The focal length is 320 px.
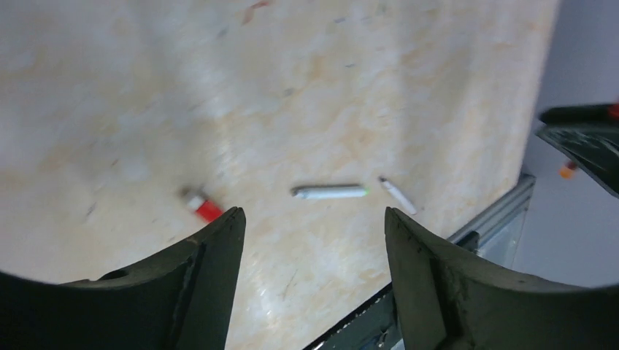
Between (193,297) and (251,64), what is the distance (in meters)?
0.152

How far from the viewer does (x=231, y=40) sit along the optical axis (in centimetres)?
18.4

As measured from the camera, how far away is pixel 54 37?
13.8cm

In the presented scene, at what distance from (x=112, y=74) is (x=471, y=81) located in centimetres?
34.6

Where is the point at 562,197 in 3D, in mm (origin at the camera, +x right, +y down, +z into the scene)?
(466, 42, 586)

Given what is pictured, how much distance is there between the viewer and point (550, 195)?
60.3 centimetres

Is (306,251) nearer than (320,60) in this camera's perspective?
No

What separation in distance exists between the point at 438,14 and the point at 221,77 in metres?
0.214

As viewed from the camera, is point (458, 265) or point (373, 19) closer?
point (458, 265)

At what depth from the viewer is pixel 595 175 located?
0.233 m

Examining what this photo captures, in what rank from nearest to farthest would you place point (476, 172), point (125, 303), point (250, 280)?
point (125, 303) → point (250, 280) → point (476, 172)

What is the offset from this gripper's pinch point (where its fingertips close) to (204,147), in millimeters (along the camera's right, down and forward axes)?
(-69, -36, 46)

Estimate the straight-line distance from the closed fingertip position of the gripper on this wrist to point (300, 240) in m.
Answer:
0.129

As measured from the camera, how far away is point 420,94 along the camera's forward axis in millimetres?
307

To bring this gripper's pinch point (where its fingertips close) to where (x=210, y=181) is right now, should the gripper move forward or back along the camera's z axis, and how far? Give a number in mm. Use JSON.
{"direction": "forward", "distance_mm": 56}

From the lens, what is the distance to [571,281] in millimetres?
629

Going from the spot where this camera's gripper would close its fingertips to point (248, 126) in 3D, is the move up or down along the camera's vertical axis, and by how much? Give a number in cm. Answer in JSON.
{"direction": "up", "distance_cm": 5.1}

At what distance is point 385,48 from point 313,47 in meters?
0.074

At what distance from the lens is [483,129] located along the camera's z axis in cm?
40.9

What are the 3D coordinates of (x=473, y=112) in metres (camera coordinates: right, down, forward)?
(0.192, -0.076, 0.380)

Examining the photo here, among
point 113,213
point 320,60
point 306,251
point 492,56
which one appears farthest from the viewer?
point 492,56

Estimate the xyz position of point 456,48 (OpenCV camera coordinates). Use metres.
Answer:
(0.145, -0.129, 0.320)

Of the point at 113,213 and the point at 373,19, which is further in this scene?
the point at 373,19

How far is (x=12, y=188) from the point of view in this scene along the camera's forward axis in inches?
5.75

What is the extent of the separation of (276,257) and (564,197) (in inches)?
23.49

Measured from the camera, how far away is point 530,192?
60.9cm

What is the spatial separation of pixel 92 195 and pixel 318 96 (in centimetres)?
15.6
